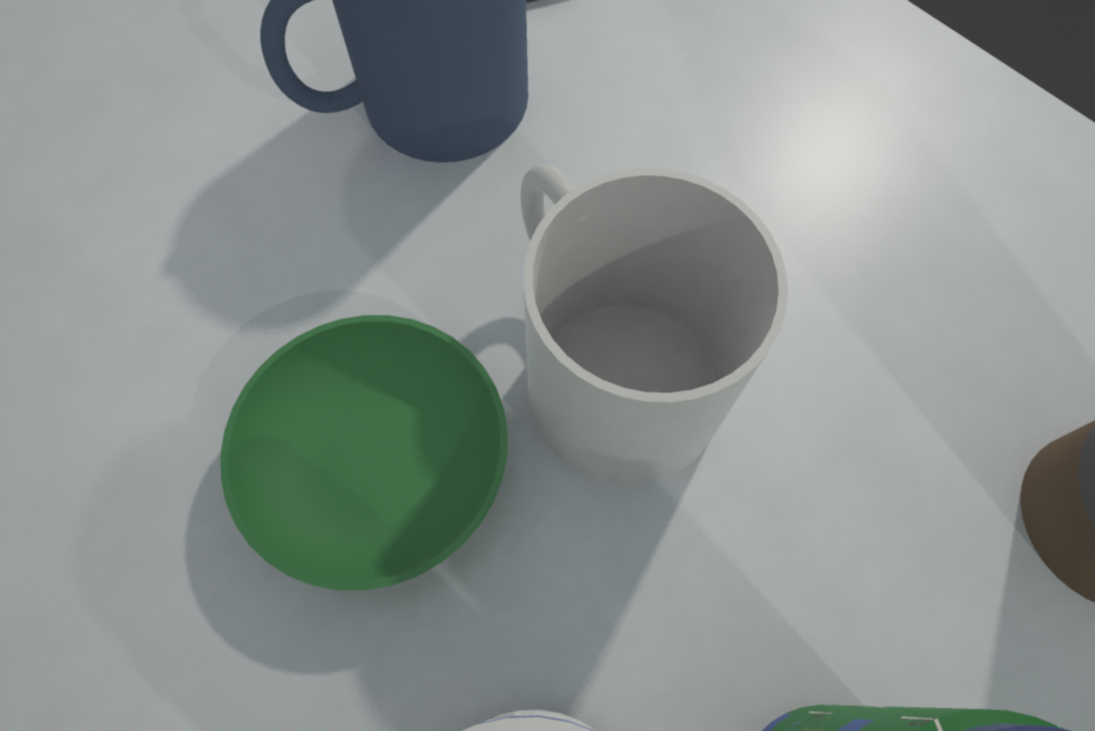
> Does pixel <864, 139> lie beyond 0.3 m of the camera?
Yes.
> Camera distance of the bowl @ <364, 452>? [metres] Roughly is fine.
0.34
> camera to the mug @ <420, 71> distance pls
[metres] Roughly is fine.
0.34
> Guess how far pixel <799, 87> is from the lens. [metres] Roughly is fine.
0.42
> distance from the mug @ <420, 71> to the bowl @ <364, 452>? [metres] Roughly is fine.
0.16
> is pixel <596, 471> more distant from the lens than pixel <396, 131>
No.
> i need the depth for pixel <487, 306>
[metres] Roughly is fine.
0.37
